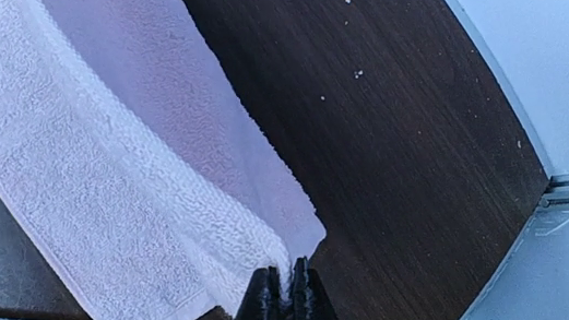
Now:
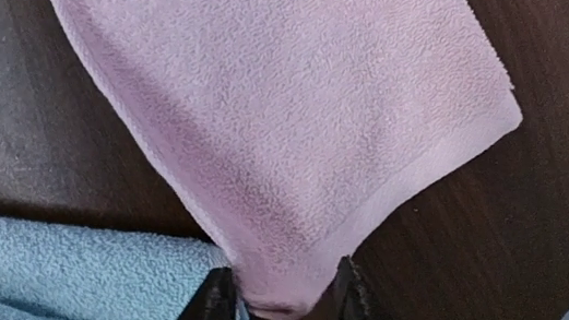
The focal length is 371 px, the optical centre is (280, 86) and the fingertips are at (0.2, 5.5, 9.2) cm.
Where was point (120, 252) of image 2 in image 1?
out of view
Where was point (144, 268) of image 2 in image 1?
out of view
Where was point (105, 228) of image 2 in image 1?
[17, 319]
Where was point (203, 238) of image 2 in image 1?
out of view
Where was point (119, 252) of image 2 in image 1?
out of view
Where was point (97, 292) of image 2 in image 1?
out of view
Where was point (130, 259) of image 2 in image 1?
out of view
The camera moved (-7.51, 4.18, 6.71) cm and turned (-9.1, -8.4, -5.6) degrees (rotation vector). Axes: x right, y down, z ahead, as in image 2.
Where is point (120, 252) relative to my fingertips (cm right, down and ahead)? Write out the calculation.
Match in image 1: out of view, so can't triangulate
Estimated depth ≈ 11.5 cm
Right of the camera ≈ -5.7 cm
Down from the camera ≈ 6.0 cm
Offset = (right, down, depth) − fingertips = (-5.7, 6.0, 11.5) − (0.2, 5.5, 9.2) = (-5.9, 0.5, 2.3) cm
Would closing now pinch that exact spot? no
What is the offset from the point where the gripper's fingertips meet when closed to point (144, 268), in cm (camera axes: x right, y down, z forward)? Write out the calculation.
Match in image 1: out of view, so can't triangulate
Estimated depth ≈ 11.4 cm
Right of the camera ≈ -4.8 cm
Down from the camera ≈ 6.4 cm
Offset = (right, down, depth) − fingertips = (-4.8, 6.4, 11.4) − (0.2, 5.5, 9.2) = (-5.0, 0.9, 2.2) cm
Would closing now pinch that exact spot? no
